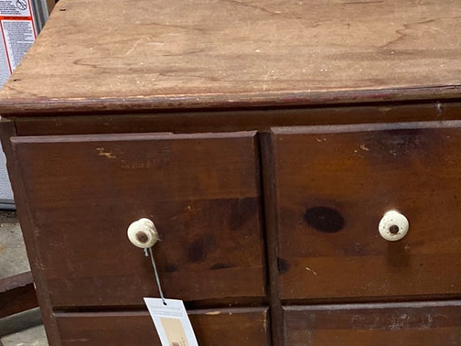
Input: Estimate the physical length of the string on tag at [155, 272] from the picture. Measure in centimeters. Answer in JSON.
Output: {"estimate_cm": 6.7}
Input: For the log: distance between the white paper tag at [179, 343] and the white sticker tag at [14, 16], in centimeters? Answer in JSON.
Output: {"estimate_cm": 66.7}
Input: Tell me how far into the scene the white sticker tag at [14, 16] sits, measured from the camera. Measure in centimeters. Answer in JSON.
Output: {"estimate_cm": 183.6}
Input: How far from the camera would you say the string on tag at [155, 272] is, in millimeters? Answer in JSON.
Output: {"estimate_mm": 1403}
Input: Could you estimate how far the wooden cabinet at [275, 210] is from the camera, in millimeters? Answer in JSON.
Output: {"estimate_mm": 1379}
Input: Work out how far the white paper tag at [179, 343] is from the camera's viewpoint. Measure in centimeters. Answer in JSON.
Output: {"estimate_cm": 145.7}
